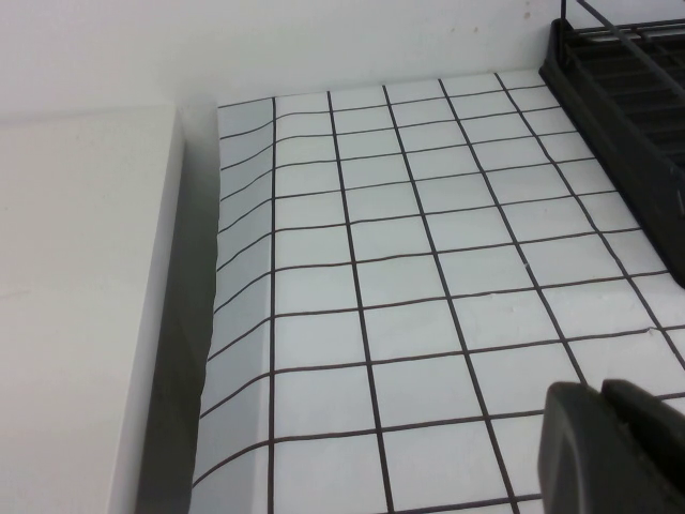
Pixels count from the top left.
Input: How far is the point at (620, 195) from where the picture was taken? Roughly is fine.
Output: Looks like 0.36 m.
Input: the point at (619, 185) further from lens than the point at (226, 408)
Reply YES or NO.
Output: YES.
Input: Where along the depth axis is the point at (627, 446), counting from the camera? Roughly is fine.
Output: About 0.09 m.
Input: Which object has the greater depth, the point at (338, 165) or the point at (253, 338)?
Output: The point at (338, 165), I'd say.
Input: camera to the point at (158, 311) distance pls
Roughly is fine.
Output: Estimated at 0.32 m.
